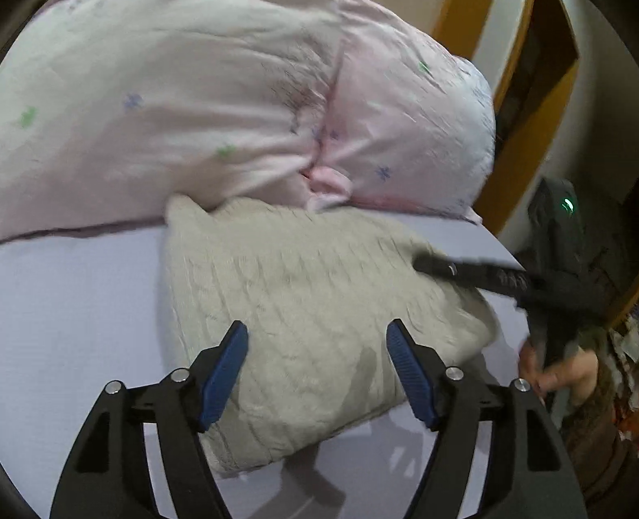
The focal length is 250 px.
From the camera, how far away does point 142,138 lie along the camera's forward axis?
0.588 feet

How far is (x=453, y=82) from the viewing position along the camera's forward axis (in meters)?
0.325

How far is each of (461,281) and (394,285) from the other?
6.5 centimetres

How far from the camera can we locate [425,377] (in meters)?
0.073

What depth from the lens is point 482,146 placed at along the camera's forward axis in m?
0.408

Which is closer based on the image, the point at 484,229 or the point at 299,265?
the point at 299,265

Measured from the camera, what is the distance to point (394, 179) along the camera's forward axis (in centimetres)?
39.8

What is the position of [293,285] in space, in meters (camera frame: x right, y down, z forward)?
(-0.017, 0.017, 0.160)

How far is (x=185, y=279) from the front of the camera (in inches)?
5.30

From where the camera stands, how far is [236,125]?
23.8cm

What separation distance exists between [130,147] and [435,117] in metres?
0.427

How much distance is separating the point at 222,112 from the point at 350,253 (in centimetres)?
19.6

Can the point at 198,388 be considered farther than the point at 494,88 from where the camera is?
No

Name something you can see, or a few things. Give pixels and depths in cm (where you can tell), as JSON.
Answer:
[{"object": "bed", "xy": [66, 321]}, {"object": "beige knit sweater", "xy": [302, 321], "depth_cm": 14.0}, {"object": "pink quilt", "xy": [196, 109], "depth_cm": 20.0}]

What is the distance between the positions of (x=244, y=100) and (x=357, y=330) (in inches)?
9.92

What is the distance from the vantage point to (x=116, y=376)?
0.116 meters

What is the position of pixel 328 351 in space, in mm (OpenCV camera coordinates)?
(5, 49, 129)

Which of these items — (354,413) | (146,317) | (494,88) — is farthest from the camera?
(494,88)
